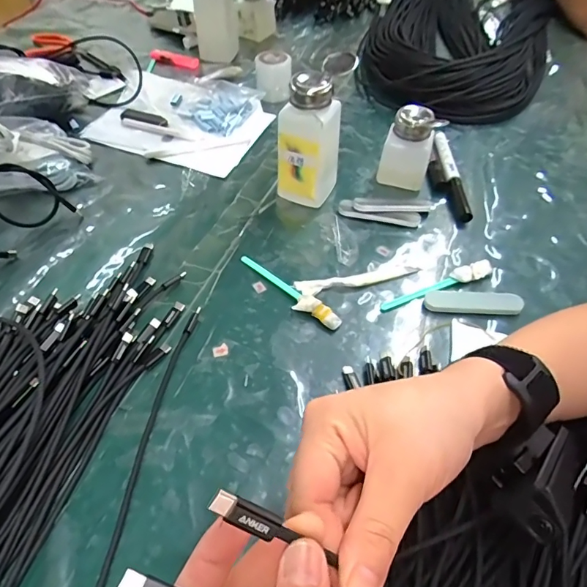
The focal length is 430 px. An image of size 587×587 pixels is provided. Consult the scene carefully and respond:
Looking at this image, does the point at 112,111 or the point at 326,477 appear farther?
the point at 112,111

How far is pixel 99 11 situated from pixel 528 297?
92.9 cm

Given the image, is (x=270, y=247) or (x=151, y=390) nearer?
(x=151, y=390)

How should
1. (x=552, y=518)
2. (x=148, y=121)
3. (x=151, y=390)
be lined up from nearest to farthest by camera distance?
(x=552, y=518), (x=151, y=390), (x=148, y=121)

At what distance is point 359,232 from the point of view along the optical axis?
0.459 meters

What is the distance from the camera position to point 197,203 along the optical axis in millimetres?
485

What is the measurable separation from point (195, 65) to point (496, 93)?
0.455 m

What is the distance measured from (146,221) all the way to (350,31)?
61.4 cm

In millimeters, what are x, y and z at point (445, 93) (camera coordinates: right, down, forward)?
(209, -276, 599)

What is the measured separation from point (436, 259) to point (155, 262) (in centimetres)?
27.8

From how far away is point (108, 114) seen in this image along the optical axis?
588mm

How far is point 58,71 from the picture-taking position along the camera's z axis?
0.575 metres

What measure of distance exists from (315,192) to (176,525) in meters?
0.325

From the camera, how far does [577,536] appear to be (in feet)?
0.840

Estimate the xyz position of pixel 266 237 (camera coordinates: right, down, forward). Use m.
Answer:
(-0.028, -0.058, 0.451)

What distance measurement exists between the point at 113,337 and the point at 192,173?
239 mm

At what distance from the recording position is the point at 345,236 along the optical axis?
0.453 m

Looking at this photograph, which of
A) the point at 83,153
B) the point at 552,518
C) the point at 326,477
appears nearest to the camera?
the point at 326,477

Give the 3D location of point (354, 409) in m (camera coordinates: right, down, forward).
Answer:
(0.026, 0.050, 0.188)

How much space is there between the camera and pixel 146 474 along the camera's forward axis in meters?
0.302

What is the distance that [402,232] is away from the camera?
45.9 cm

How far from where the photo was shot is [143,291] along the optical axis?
0.402 m
